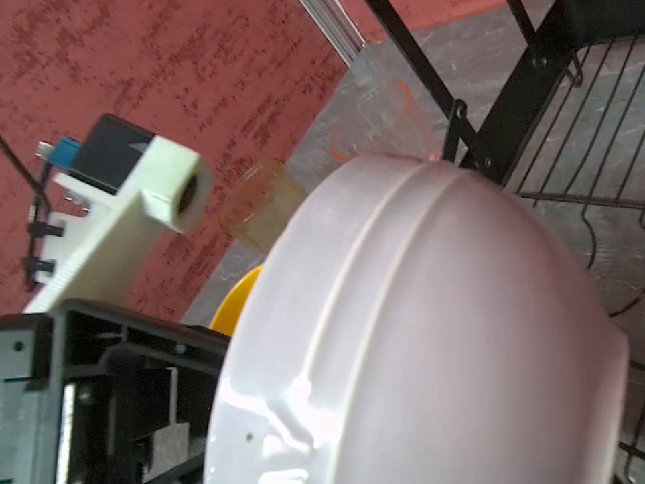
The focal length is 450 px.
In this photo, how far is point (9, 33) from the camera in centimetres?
55.3

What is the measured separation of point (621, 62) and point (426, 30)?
1.075 ft

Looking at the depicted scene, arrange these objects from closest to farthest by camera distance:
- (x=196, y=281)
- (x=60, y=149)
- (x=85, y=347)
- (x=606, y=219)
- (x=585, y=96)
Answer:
(x=85, y=347)
(x=60, y=149)
(x=606, y=219)
(x=585, y=96)
(x=196, y=281)

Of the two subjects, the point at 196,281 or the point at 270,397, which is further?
the point at 196,281

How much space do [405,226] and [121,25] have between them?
2.092 ft

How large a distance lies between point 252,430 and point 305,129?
718mm

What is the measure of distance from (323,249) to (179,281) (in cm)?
62.9

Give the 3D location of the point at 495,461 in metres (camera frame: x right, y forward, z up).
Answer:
(0.027, 0.067, -0.032)

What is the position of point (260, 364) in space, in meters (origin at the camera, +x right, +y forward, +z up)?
(-0.009, 0.076, -0.019)

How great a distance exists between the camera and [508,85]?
303mm

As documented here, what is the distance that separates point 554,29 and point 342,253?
1.087 ft

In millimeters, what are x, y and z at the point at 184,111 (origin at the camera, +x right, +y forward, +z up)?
(-181, 659, 167)

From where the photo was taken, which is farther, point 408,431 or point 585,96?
point 585,96

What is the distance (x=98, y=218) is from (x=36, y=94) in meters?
0.460

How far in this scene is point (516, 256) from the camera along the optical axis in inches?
3.05

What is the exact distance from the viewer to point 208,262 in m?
0.697

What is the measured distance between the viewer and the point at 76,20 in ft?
1.911

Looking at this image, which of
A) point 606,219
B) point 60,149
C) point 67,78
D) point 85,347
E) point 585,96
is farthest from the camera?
point 67,78

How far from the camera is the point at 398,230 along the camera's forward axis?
7.8 centimetres

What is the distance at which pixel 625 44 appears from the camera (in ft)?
1.110

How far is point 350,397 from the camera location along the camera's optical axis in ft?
0.222

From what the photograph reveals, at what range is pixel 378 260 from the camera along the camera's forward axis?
7.5cm

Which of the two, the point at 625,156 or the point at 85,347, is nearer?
the point at 85,347
